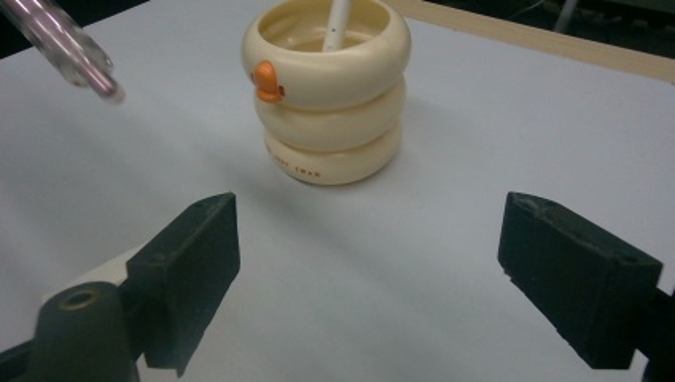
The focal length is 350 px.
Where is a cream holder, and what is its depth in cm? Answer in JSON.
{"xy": [328, 93], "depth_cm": 18.2}
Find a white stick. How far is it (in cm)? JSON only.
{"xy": [336, 31], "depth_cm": 21.8}
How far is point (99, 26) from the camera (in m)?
0.44
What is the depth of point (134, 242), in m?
0.23
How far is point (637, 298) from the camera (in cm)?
6.5
